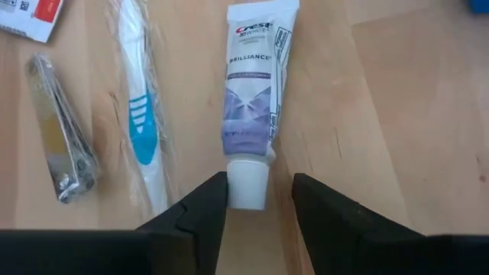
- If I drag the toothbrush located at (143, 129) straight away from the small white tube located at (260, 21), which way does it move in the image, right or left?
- Left.
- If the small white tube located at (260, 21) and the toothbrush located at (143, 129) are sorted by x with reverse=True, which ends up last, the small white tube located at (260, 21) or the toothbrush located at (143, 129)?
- The toothbrush.
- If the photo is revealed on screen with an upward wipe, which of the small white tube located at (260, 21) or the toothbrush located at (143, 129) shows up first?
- The toothbrush.
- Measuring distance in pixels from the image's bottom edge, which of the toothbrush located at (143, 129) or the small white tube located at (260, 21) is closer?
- The toothbrush.
